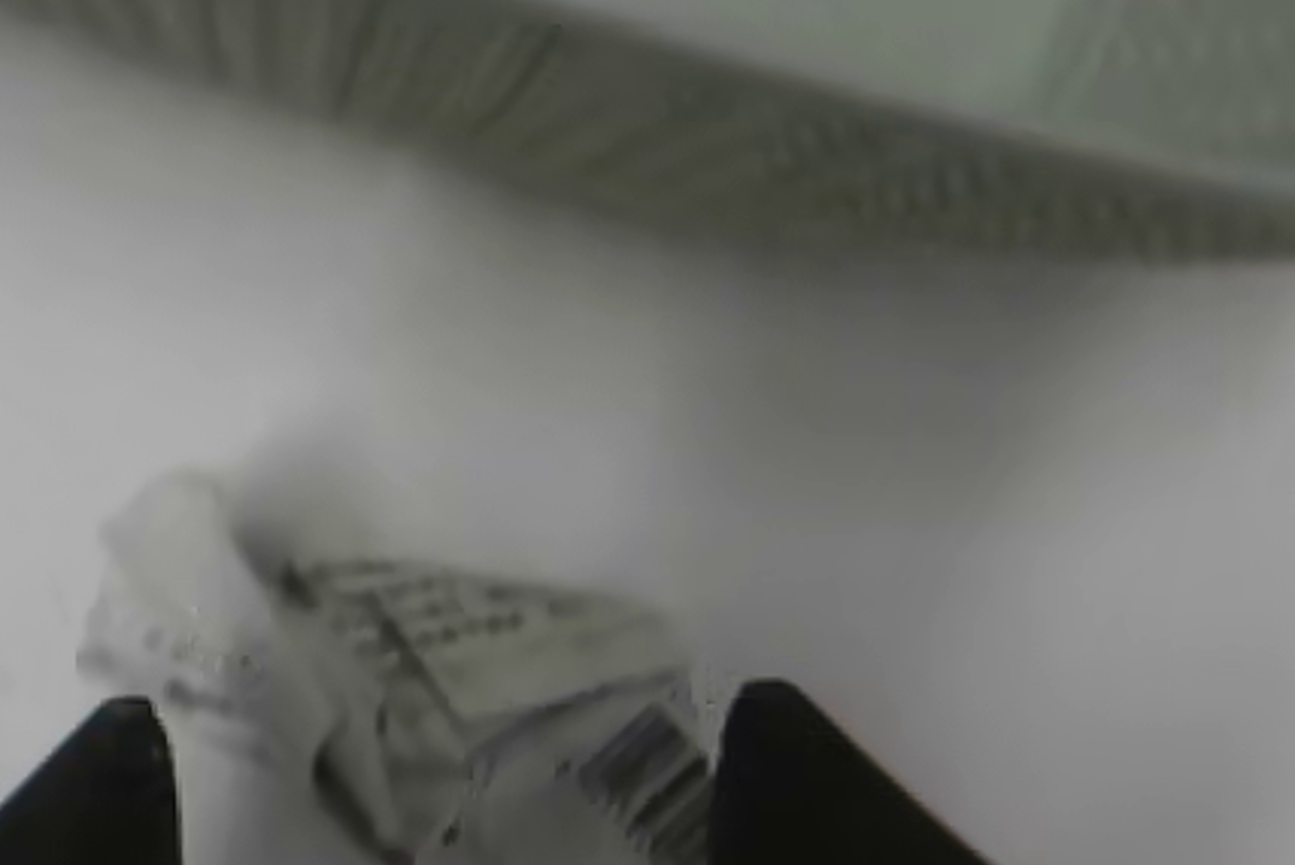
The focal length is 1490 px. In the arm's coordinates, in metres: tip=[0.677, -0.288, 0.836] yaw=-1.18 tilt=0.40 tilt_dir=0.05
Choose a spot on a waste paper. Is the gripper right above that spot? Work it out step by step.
Waste paper: at (404, 681)
Spot straight below the gripper: (407, 741)
Gap right in the image ~ 0.000 m
Gap up in the image ~ 0.005 m
Image right, in the arm's axes = (cos(yaw), sin(yaw)) = (cos(-1.18), sin(-1.18)) = (0.381, -0.925)
Image up, in the arm's axes = (-sin(yaw), cos(yaw)) = (0.925, 0.381)
Move = gap right * image right + gap up * image up = 0.000 * (0.381, -0.925) + 0.005 * (0.925, 0.381) = (0.005, 0.002) m
Goal = tip + move = (0.677, -0.288) + (0.005, 0.002) = (0.682, -0.286) m
Length of the move = sqrt(0.005**2 + 0.002**2) = 0.005 m
Lined up (within 0.02 m)? 0.005 < 0.02, so yes
